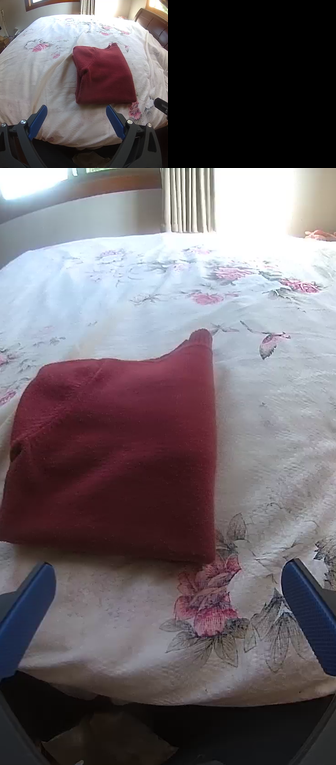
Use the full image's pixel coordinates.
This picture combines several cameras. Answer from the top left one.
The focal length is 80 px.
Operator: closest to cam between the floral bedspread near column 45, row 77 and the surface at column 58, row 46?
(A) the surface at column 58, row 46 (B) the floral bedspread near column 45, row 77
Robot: (B)
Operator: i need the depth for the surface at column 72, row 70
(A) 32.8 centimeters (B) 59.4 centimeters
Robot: (A)
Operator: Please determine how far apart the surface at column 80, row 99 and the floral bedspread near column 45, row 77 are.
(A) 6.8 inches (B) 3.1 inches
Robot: (A)
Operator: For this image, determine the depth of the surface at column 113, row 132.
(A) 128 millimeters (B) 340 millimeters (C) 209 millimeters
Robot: (C)
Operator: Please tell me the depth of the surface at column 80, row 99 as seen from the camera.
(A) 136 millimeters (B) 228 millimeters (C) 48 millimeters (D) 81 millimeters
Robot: (B)
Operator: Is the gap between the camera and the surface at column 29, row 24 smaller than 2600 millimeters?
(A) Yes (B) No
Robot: (A)
